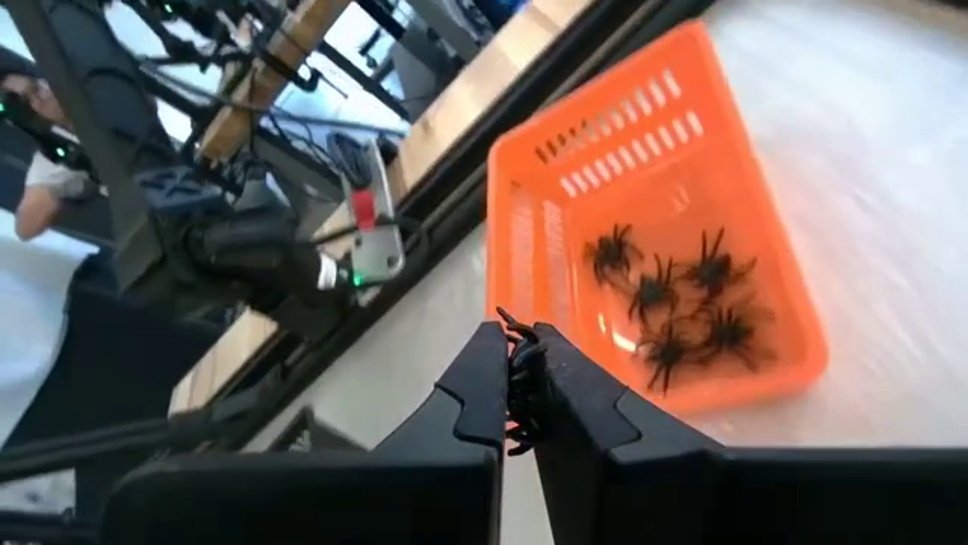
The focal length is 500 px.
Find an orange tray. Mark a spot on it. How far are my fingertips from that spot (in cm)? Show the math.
Where the fingertips would meet: at (527, 357), depth ≈ 10.9 cm
Orange tray: at (632, 158), depth ≈ 25.3 cm
Forward = object depth - fingertip depth = 25.3 - 10.9 = 14.4 cm
Right of the fingertips ≈ 6.8 cm
Down from the fingertips ≈ -7.7 cm
Straight-line distance = √(forward² + right² + down²) = √(14.4² + 6.8² + (-7.7)²) = 17.7 cm
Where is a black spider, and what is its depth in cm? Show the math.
Pixel: (613, 252)
Edge pixels: (592, 261), (631, 244)
Size in the image = √((631 - 592)² + (261 - 244)²) = 43 px
True size ≈ 2.1 cm
Depth = focal length × true size / size in the image = 500 × 2.1 / 43 = 24.4 cm
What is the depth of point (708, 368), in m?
0.19
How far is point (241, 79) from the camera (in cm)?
131.5
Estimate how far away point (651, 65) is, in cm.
21.6
